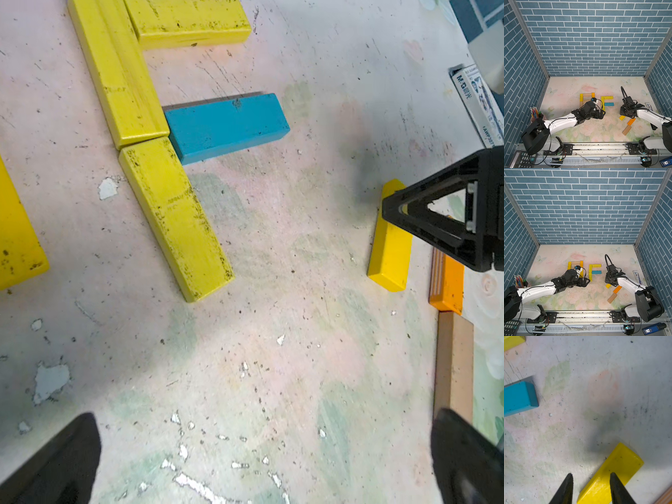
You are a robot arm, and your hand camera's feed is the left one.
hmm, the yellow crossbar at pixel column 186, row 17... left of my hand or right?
Left.
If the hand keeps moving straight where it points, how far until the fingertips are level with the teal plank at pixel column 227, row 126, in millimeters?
163 mm.
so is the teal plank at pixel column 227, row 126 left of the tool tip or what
Yes.
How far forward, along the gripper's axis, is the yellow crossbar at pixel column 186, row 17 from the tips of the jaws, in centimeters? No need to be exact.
20 cm.
